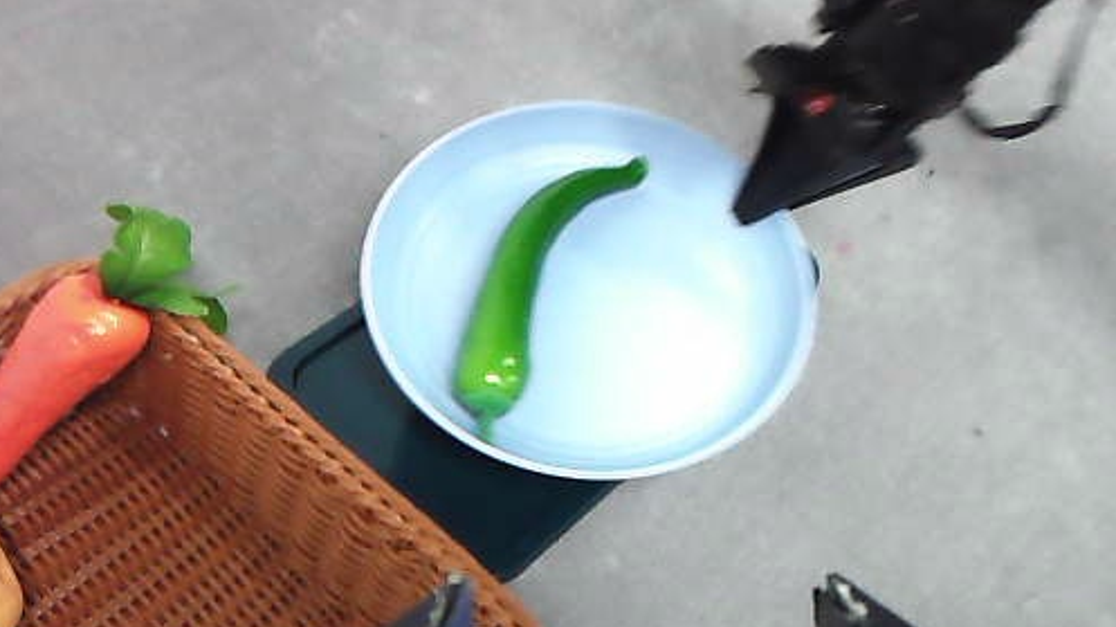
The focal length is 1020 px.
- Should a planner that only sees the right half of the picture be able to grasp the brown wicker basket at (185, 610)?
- No
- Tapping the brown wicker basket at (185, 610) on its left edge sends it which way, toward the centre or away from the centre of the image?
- Toward the centre
